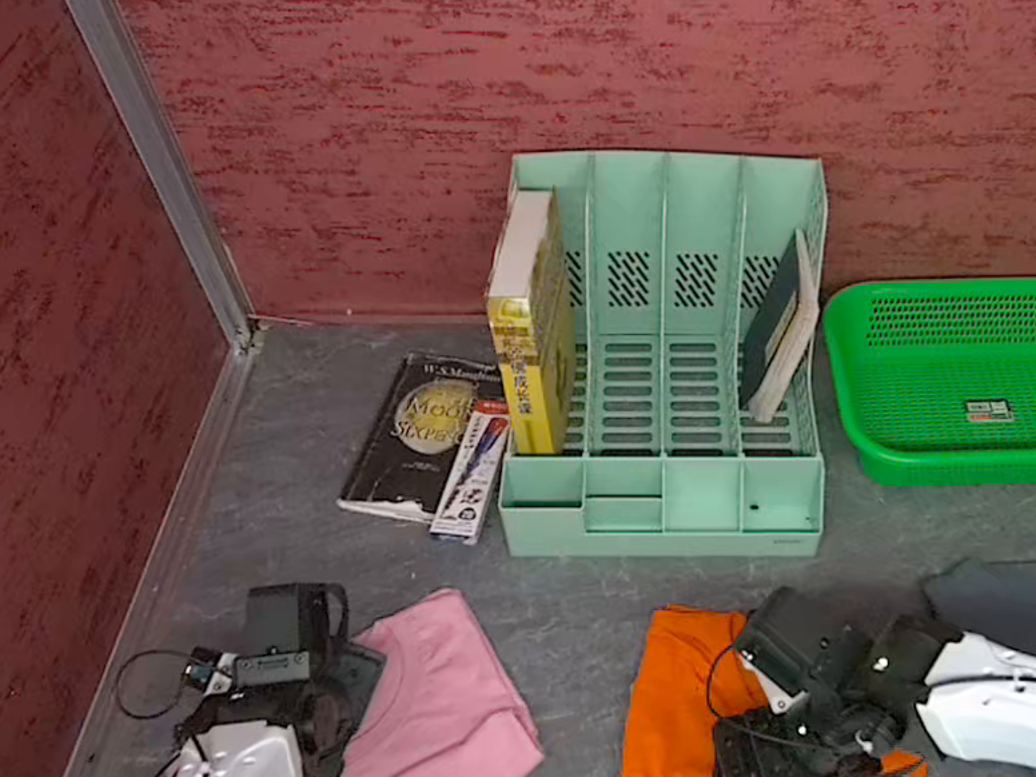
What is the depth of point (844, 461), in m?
1.095
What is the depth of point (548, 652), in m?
0.946
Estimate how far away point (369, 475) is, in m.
1.063
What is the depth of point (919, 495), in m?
1.075
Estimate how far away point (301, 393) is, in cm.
117.1
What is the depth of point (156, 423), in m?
1.085
